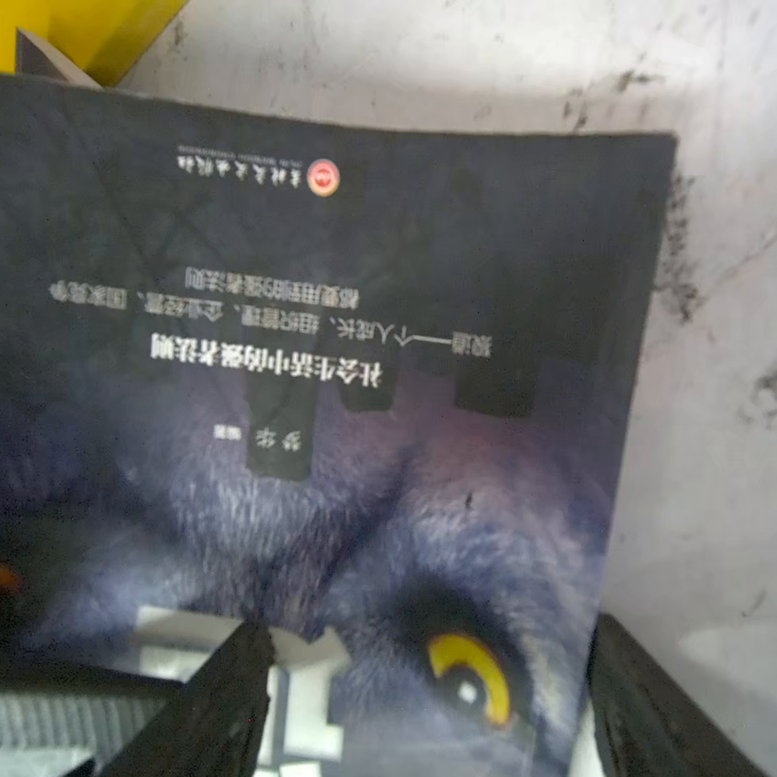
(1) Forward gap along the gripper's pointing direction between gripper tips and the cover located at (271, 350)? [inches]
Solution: 0.7 in
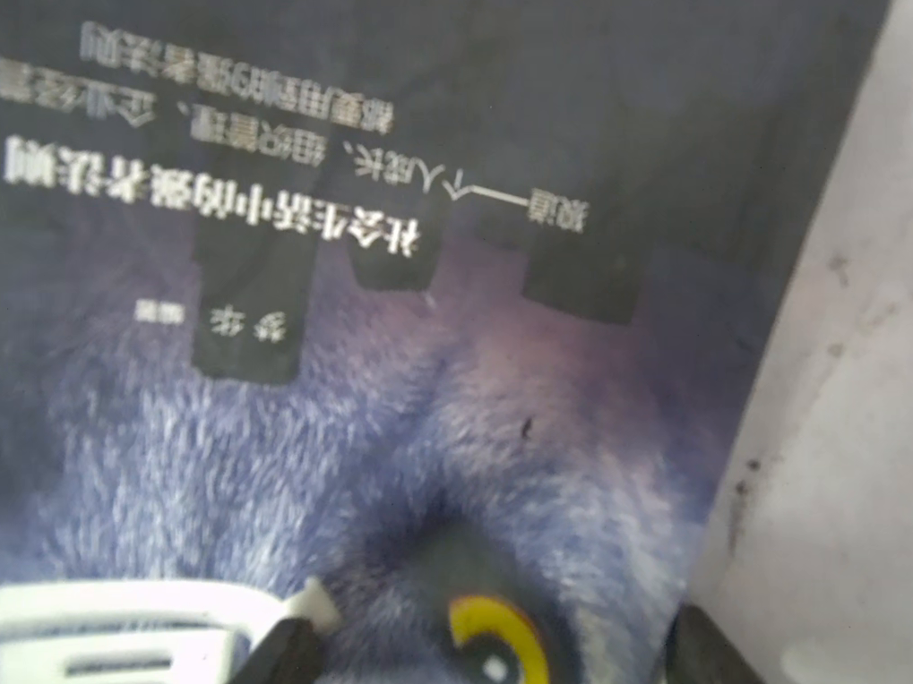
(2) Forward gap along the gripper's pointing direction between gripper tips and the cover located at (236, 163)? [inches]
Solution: 0.5 in
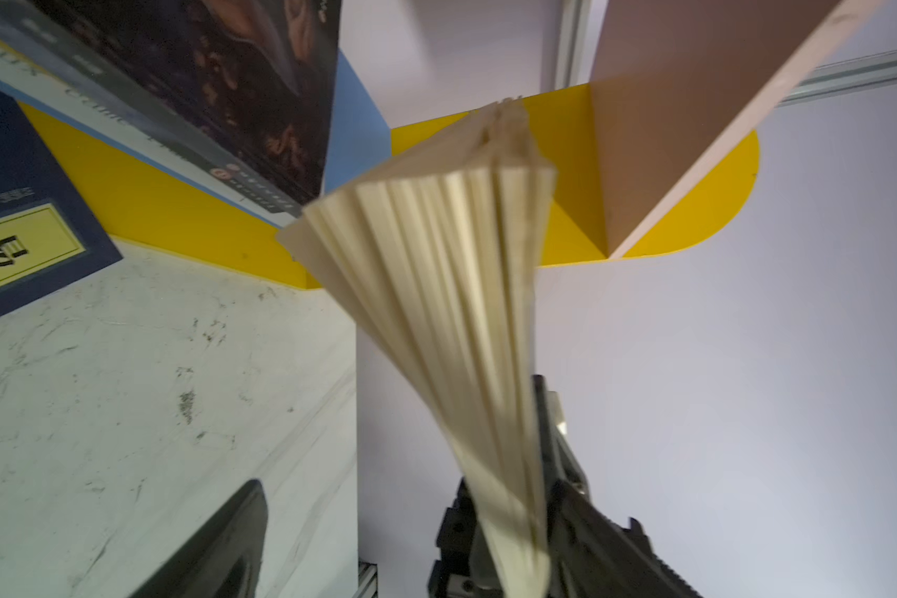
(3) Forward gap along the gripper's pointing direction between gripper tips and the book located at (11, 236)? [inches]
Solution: 5.3 in
